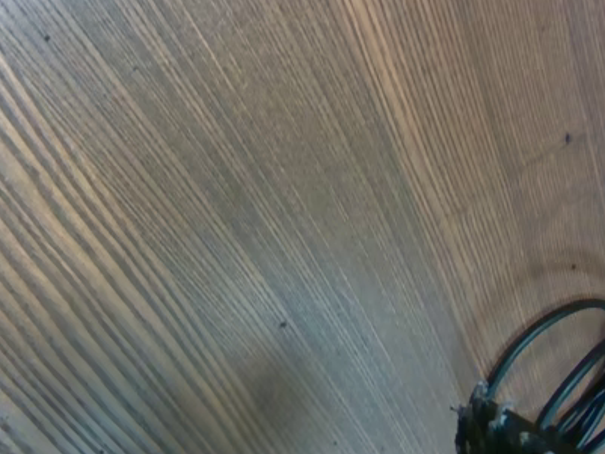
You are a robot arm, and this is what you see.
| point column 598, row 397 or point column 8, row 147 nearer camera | point column 8, row 147 |
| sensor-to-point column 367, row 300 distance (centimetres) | 26.3 |
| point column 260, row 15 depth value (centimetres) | 19.2 |
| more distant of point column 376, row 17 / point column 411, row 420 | point column 411, row 420 |
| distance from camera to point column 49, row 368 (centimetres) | 20.4 |
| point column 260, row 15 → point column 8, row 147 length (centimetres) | 10.9 |
